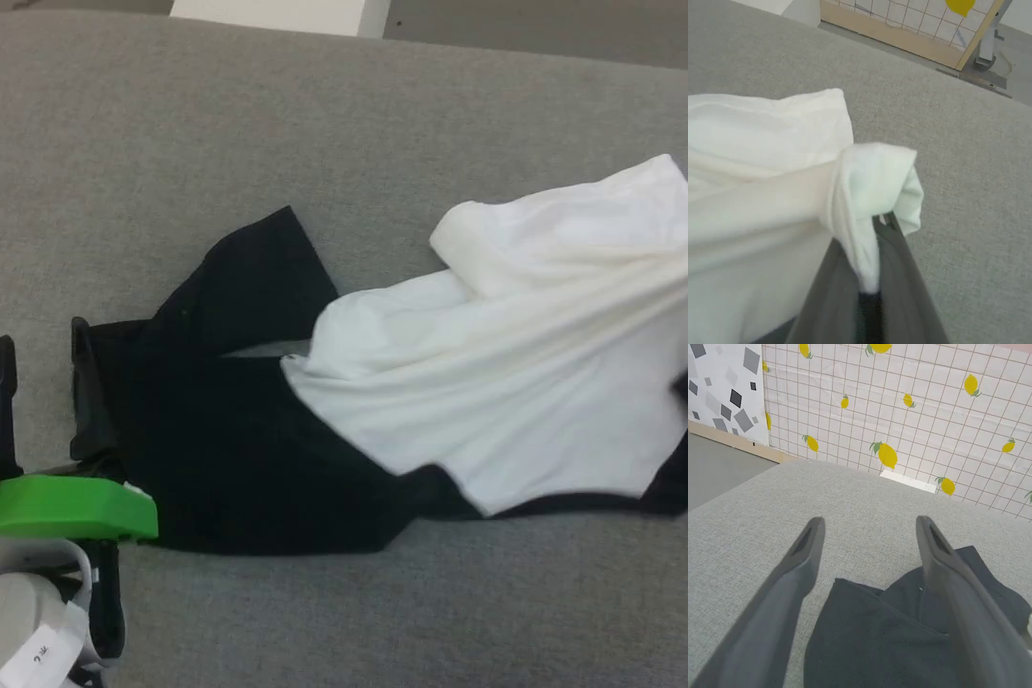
[INFO] further back: the wall panel located at (963, 430) or point (720, 609): the wall panel located at (963, 430)
[INFO] point (727, 534) camera depth: 0.263 m
[INFO] Euclidean distance the wall panel located at (963, 430) to point (720, 609): 0.850 m
